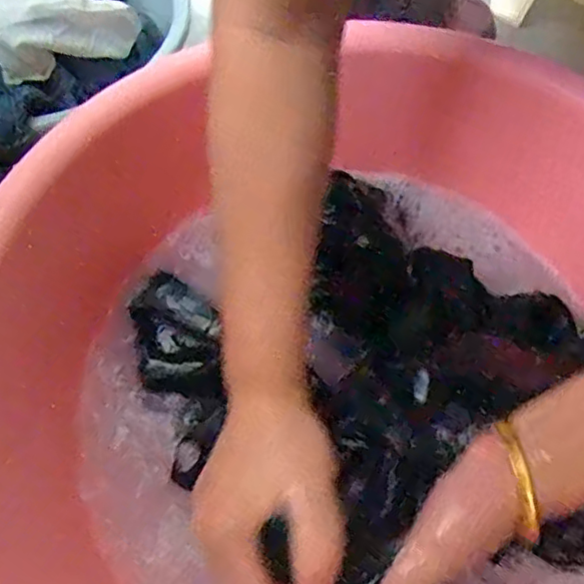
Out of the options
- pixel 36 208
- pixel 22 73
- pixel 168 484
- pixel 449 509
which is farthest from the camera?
pixel 22 73

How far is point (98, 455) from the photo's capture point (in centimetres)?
42.3

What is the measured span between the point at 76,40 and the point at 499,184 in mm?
365

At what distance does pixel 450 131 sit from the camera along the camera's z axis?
0.482m

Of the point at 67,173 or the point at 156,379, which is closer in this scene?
the point at 67,173

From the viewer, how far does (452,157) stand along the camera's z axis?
1.599 ft

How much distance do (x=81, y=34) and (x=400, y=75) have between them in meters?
0.264

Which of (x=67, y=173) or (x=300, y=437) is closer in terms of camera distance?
(x=300, y=437)

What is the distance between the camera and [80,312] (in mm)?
419

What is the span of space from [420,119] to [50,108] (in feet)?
0.996

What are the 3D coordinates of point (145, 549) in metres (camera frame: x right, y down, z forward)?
(-0.096, 0.167, 0.399)

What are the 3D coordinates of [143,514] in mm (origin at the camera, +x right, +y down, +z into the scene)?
(-100, 148, 409)

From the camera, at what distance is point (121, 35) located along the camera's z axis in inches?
20.58

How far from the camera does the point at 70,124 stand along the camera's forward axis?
0.392 m

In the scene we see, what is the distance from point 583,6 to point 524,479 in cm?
56.1

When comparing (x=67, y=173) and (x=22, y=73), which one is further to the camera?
(x=22, y=73)

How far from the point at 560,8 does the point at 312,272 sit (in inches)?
20.69

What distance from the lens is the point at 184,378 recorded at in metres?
0.442

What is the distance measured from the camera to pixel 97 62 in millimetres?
508

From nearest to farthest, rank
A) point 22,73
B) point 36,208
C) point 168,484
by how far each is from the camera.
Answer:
point 36,208
point 168,484
point 22,73

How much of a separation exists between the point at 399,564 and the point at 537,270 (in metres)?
0.283

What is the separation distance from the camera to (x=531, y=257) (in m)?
0.488

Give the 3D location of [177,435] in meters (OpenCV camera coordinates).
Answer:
(-0.081, 0.101, 0.430)
